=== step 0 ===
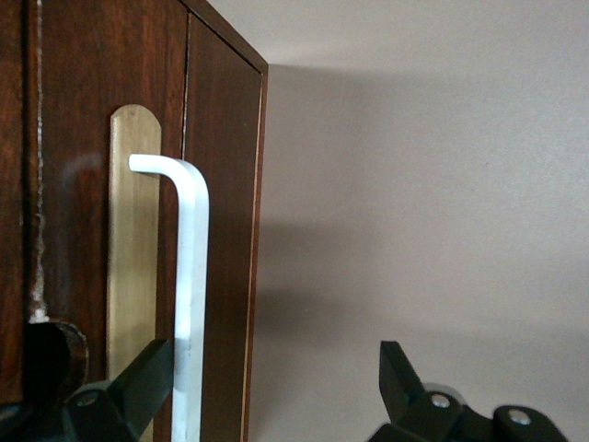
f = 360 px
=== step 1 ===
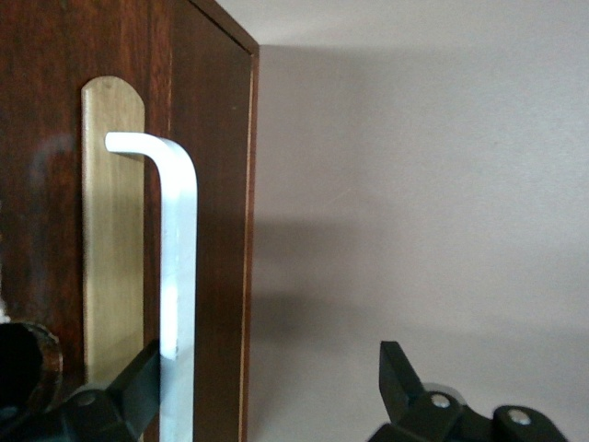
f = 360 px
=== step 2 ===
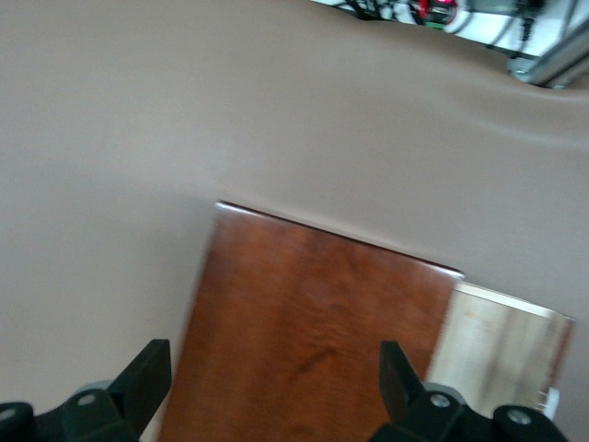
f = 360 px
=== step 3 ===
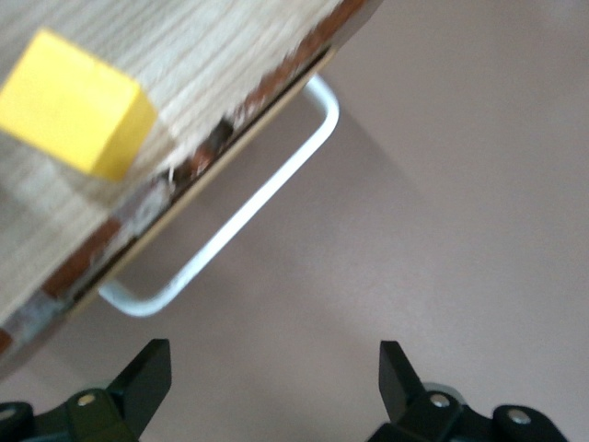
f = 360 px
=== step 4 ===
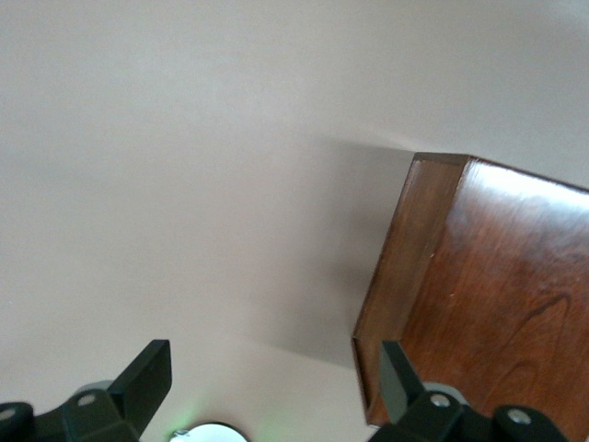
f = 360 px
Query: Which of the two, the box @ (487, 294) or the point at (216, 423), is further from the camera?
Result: Looks like the point at (216, 423).
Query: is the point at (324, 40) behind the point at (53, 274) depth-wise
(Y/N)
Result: N.
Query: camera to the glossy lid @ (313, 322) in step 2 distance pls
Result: Somewhere near 36.7 centimeters.
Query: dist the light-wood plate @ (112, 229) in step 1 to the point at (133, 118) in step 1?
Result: Straight line: 4.7 centimeters.
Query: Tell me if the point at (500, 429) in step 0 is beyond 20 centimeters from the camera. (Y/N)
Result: N.
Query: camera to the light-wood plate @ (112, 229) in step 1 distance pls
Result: Estimated at 14.1 centimeters.
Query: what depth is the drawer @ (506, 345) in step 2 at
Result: The depth is 42.1 centimeters.
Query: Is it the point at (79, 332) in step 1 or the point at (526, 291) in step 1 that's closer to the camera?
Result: The point at (79, 332) in step 1 is nearer the lens.
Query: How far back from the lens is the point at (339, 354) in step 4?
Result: Somewhere near 65.3 centimeters.
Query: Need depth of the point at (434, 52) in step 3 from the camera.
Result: Maybe 38.0 centimeters.
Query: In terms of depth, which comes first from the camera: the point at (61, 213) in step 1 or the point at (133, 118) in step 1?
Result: The point at (61, 213) in step 1 is closer.
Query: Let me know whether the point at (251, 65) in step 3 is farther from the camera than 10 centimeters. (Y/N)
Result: Y.
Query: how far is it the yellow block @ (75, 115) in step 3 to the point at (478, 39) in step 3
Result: I'd say 40.7 centimeters.
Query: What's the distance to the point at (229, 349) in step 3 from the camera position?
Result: It's about 33.8 centimeters away.
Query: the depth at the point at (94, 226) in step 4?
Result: The point at (94, 226) in step 4 sits about 62.6 centimeters away.
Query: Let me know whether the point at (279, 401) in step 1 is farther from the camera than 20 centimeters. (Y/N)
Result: Y.
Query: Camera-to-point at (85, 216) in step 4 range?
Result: Depth: 62.4 centimeters.
